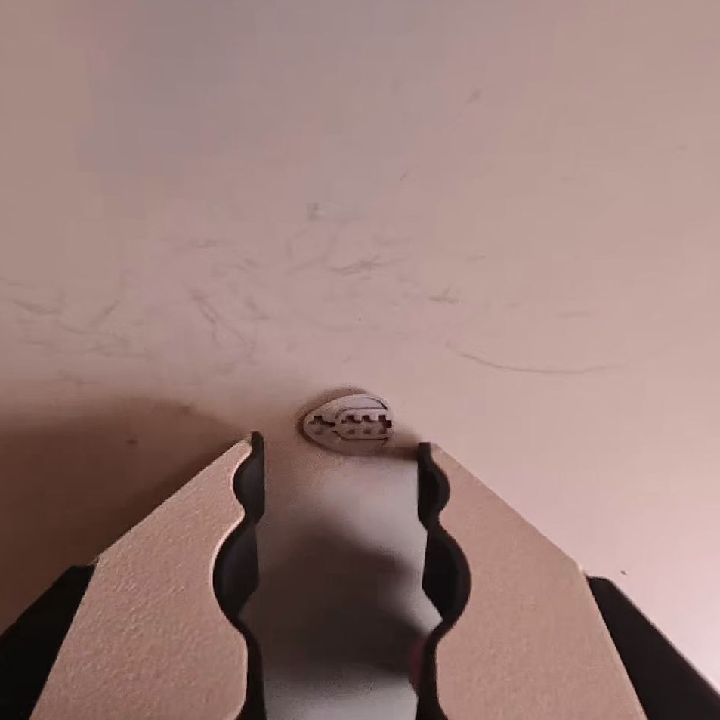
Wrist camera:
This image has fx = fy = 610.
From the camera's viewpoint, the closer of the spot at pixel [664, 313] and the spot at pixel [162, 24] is the spot at pixel [664, 313].
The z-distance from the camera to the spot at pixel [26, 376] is 17 centimeters.
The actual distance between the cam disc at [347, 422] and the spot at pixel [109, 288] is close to 7 centimeters.
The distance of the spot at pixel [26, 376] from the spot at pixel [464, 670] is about 14 centimeters.
